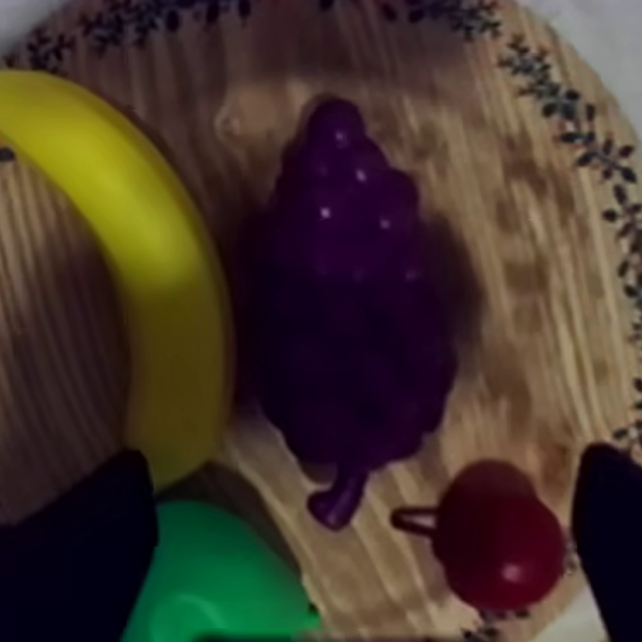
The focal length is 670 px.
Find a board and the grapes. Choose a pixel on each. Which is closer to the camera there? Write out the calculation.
Board: at (557, 256), depth ≈ 25.3 cm
Grapes: at (354, 297), depth ≈ 18.6 cm
Comparison: 18.6 < 25.3
Closer: grapes
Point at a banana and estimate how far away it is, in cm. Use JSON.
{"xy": [147, 256], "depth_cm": 17.1}
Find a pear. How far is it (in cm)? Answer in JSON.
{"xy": [217, 588], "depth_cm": 17.2}
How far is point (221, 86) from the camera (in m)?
0.204
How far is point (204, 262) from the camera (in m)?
0.179
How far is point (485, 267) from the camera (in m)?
0.246
